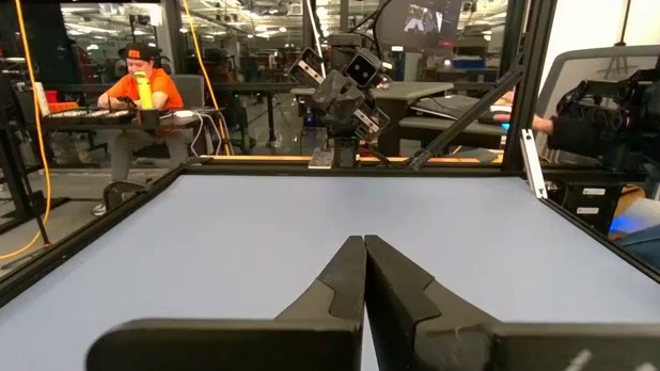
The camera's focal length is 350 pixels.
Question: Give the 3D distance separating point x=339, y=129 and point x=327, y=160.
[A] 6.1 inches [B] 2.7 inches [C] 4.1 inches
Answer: [C]

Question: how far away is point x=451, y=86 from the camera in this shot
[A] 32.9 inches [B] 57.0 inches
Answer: [B]

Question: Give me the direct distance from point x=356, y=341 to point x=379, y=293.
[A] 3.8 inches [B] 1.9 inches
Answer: [B]

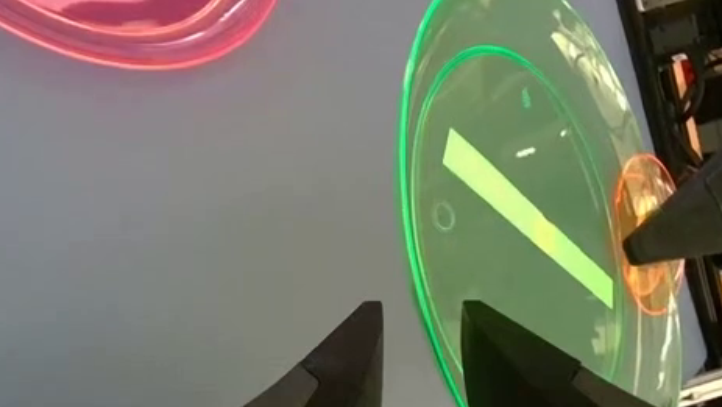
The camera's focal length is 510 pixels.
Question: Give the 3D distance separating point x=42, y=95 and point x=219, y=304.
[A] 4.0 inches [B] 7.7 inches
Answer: [A]

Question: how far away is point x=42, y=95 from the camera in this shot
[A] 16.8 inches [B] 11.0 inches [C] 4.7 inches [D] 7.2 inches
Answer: [D]

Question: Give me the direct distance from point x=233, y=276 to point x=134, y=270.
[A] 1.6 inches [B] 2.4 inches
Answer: [A]

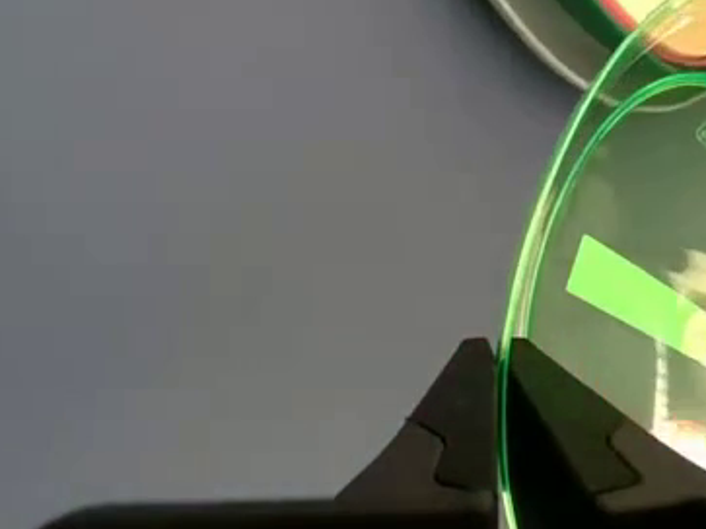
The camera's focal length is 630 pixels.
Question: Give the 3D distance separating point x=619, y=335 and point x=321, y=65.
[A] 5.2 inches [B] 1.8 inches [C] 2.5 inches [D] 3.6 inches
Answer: [A]

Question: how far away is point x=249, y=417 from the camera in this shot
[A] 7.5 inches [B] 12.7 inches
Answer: [A]

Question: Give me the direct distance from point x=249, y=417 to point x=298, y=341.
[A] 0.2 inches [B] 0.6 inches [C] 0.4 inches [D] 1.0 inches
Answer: [D]

